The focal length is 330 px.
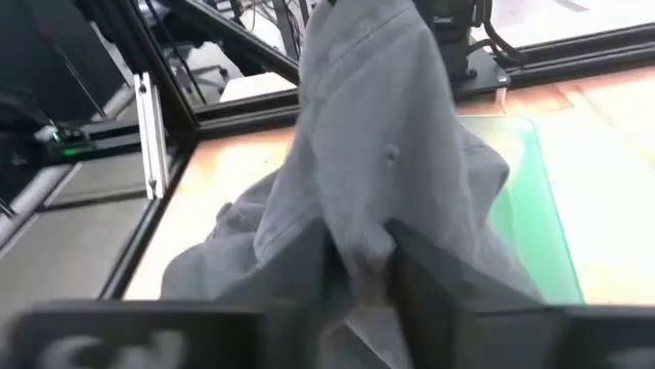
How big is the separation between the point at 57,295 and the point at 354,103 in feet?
1.24

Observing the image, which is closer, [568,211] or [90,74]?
[568,211]

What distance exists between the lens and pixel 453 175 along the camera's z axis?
101 millimetres

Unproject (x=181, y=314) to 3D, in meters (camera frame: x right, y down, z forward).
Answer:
(-0.015, 0.014, 0.035)

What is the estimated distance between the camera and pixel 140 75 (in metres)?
0.40

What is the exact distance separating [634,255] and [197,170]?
449mm

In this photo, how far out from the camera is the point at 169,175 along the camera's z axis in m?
0.42

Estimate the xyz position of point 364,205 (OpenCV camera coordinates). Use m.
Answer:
(0.011, 0.007, 0.097)

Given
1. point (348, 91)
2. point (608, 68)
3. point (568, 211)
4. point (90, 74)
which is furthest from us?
point (90, 74)

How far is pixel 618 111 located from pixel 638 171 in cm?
9.5

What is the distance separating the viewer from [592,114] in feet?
1.17

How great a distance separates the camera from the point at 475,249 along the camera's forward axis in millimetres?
109

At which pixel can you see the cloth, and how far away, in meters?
(379, 133), 0.100 meters

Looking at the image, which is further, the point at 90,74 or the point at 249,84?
the point at 90,74

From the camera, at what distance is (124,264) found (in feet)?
1.09

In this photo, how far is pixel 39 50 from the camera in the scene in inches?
87.72

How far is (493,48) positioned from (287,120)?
0.919 feet

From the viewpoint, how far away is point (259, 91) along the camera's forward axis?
0.51 m
